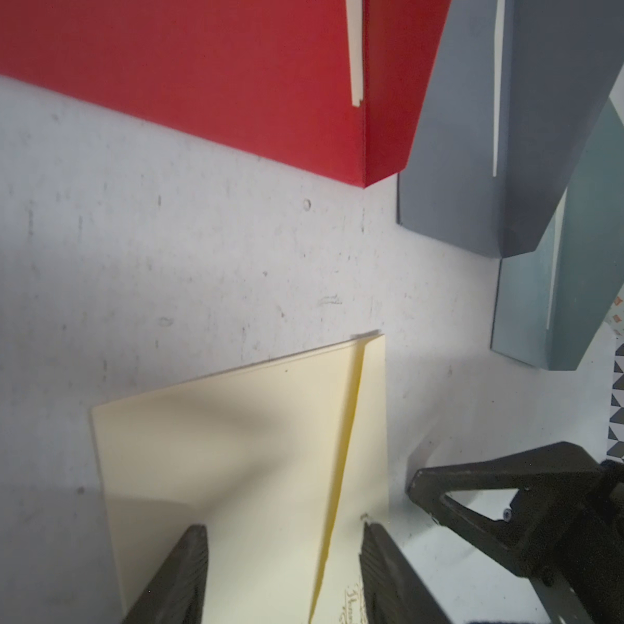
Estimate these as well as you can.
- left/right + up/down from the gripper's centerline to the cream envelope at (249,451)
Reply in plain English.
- Lining up the fingers on the cream envelope means moving them 6 millimeters left and 7 millimeters up.
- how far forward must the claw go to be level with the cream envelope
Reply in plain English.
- Projected onto the approach axis, the distance from the fingertips to the cream envelope comes to 21 millimeters.
